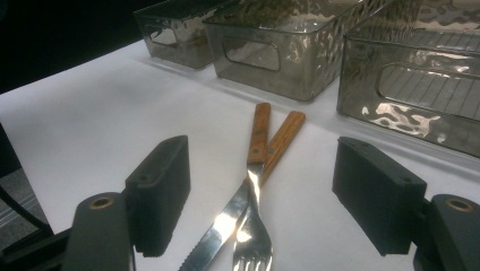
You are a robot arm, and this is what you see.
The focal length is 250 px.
If objects were handed over in order from the top of the image to the bottom, which of the wooden handle @ (284, 137) or the fork @ (253, 251) would be handed over first?
the wooden handle
Which of the wooden handle @ (284, 137) or the fork @ (253, 251) sits with a smaller gap to the image's upper border?
the wooden handle
Suppose a gust pushed the wooden handle @ (284, 137) rightward in the camera's view. Would that bring it nearer to the knife @ (198, 259) side to side?
no
Suppose scene points in front of the lens get negative z values. Which object's z is the maximum of the two, the knife @ (198, 259) or the wooden handle @ (284, 137)?
the knife
